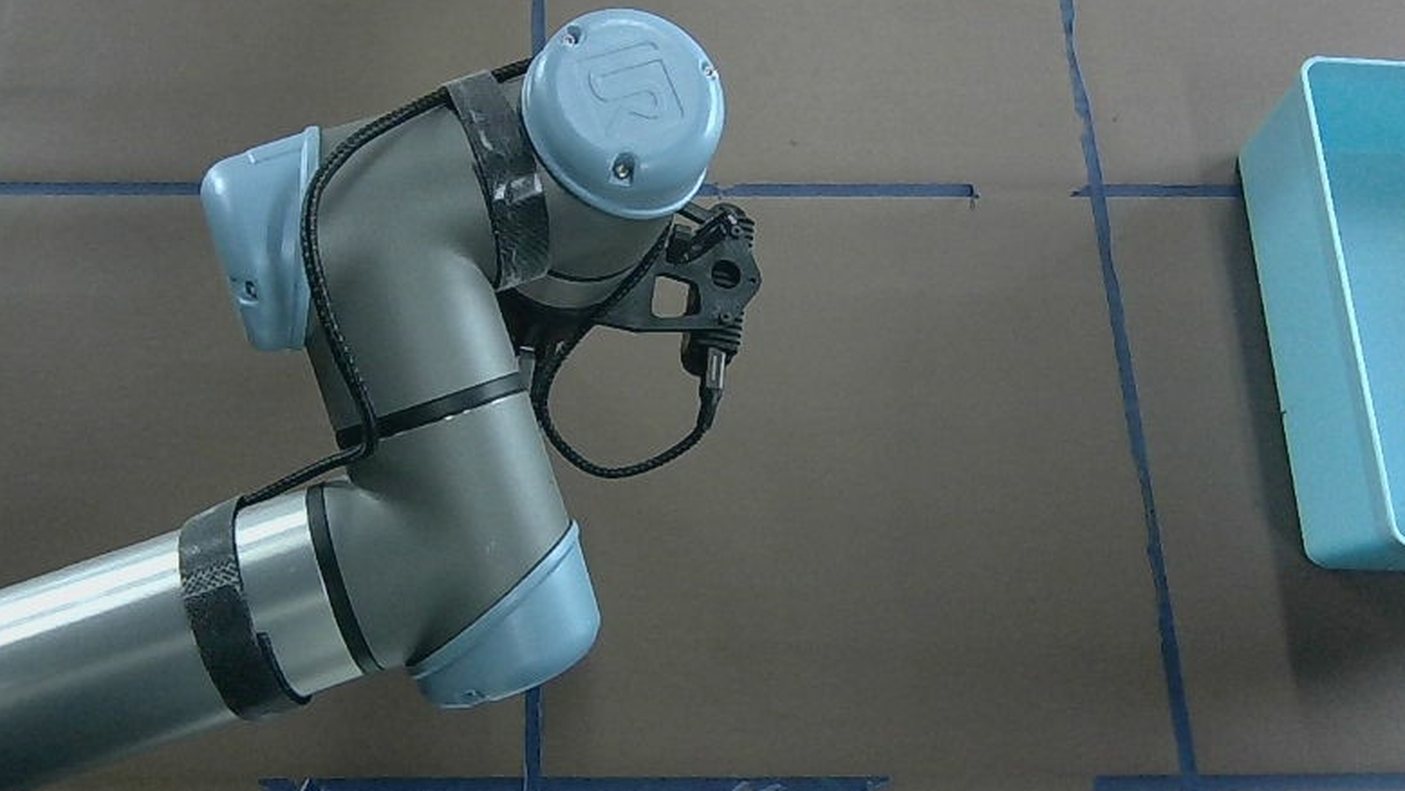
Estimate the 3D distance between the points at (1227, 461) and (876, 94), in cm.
34.7
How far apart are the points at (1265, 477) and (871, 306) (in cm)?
27.6
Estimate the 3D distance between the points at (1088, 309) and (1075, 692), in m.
0.26
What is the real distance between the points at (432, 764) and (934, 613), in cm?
32.5
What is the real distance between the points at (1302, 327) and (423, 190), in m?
0.64
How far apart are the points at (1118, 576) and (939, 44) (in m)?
0.40
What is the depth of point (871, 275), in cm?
88.1
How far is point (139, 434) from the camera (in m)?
0.83
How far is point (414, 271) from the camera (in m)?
0.45
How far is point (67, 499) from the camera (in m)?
0.82
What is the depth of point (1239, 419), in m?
0.84
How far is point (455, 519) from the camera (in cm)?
45.0
